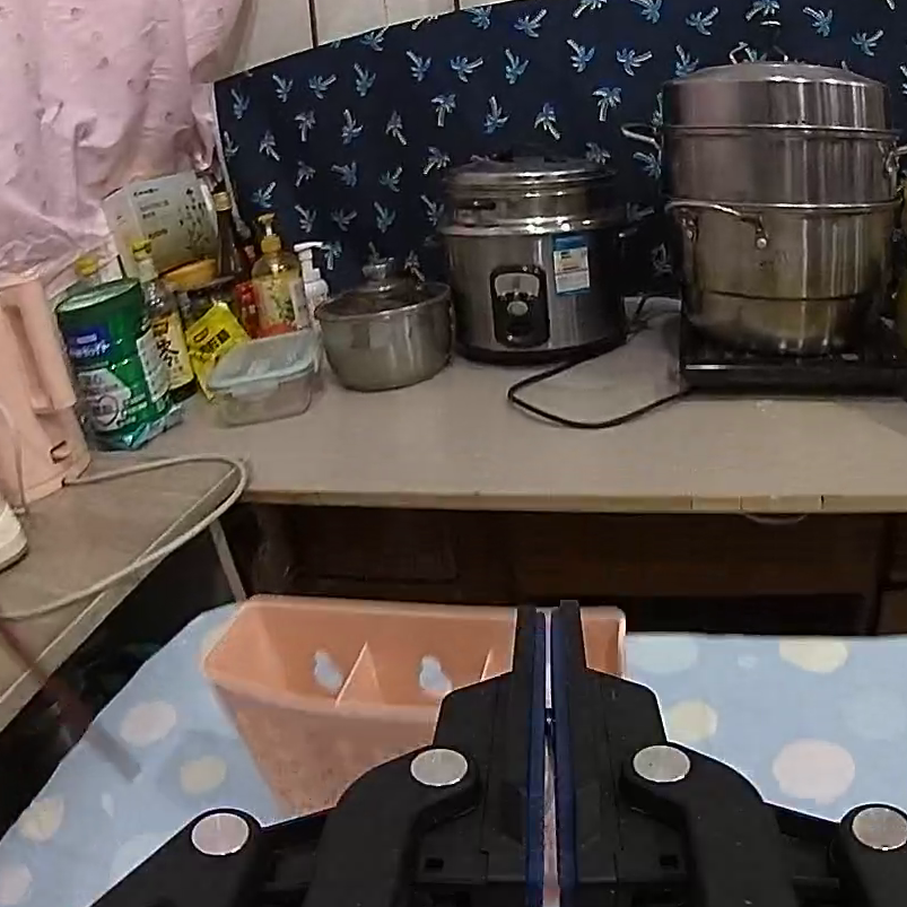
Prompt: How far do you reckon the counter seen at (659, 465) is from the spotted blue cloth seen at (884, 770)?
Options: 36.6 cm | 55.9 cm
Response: 36.6 cm

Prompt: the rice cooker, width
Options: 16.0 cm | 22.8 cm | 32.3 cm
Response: 22.8 cm

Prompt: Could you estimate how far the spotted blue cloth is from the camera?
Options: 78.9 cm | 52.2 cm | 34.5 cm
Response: 34.5 cm

